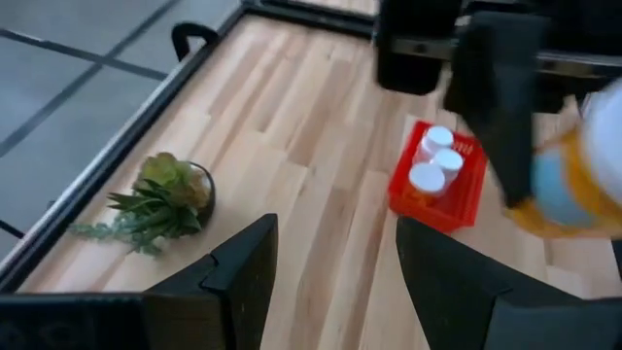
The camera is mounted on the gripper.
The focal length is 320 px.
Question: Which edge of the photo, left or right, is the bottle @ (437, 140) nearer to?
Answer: right

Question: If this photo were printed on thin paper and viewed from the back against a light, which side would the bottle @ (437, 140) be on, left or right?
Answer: left

